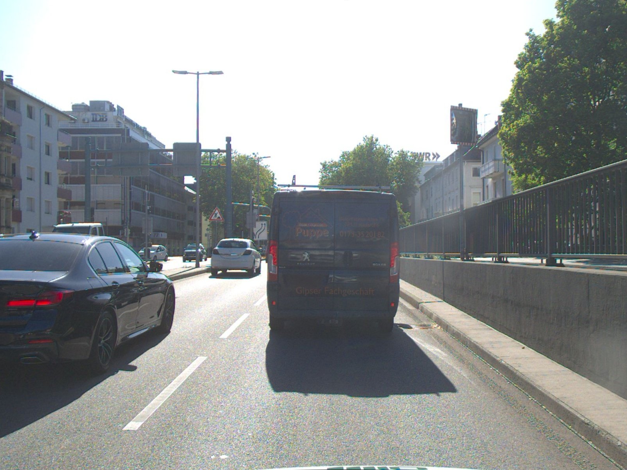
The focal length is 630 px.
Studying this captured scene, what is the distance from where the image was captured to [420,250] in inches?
756

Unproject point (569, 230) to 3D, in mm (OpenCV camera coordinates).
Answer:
(3098, -52, 7527)

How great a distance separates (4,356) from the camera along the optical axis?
17.1ft

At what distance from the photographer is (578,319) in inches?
250

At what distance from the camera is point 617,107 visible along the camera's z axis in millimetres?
25931

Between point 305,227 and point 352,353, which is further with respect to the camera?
point 305,227

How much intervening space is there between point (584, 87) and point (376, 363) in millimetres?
23616

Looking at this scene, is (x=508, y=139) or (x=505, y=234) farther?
(x=508, y=139)

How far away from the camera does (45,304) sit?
581 cm

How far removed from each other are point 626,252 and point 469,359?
2.48 m

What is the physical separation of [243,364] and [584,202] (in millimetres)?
4347

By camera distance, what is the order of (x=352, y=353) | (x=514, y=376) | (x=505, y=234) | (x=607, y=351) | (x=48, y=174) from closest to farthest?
(x=607, y=351), (x=514, y=376), (x=352, y=353), (x=505, y=234), (x=48, y=174)

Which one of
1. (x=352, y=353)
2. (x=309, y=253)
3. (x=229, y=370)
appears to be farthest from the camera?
(x=309, y=253)

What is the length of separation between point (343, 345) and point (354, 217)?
1.78 m

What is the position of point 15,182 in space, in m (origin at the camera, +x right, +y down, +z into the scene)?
(-26.07, -4.41, 56.81)

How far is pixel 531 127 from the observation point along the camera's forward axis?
28.2m

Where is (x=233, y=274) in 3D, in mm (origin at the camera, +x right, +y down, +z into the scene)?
(-3320, 1565, 26656)

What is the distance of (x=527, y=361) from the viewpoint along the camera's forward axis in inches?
276

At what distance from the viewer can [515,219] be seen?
9.57 m

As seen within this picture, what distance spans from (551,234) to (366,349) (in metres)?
2.85

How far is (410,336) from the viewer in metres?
9.72

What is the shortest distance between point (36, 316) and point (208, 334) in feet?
14.3

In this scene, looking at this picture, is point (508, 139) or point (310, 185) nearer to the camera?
point (310, 185)
